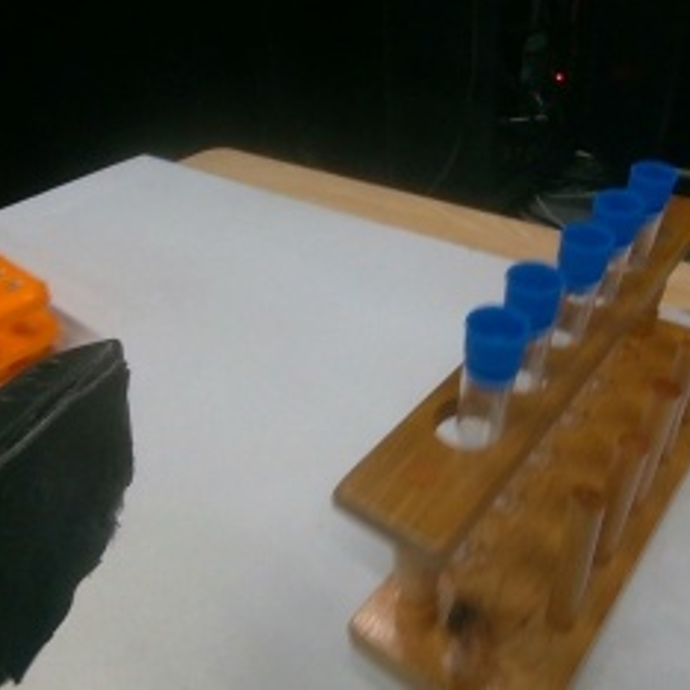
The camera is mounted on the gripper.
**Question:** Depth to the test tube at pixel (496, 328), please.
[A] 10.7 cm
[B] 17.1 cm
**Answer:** B

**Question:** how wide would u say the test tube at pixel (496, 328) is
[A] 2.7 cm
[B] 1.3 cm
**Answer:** B

